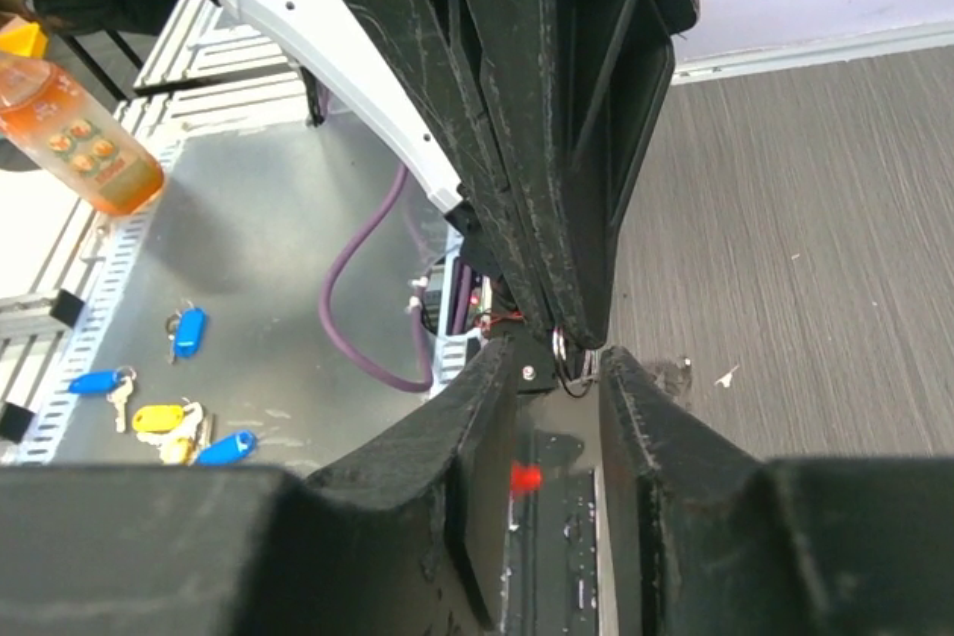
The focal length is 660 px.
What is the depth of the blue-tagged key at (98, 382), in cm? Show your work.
Physical span ≈ 6.0 cm
Edge pixels: (68, 387), (134, 377)
Span in pixels = √((134 − 68)² + (387 − 377)²) = 67 px
Distance = focal length × physical span ÷ span in pixels = 660 × 6.0 ÷ 67 = 59.1 cm
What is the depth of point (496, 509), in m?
0.12
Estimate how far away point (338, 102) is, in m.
0.73
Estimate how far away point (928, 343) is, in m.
0.47
